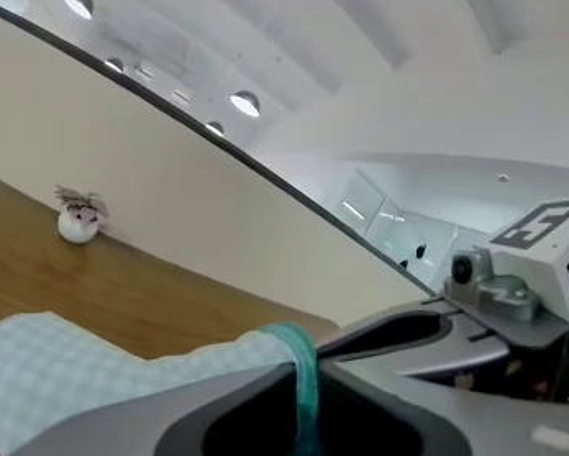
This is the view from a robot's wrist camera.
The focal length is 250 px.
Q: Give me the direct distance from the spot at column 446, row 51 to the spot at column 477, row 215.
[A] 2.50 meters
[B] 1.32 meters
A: [A] 2.50 meters
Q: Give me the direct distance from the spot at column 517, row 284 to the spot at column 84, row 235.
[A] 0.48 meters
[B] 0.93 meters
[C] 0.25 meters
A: [A] 0.48 meters
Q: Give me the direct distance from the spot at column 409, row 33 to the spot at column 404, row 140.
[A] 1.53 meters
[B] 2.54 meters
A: [A] 1.53 meters
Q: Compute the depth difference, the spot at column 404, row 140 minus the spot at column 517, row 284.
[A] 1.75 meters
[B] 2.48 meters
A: [B] 2.48 meters
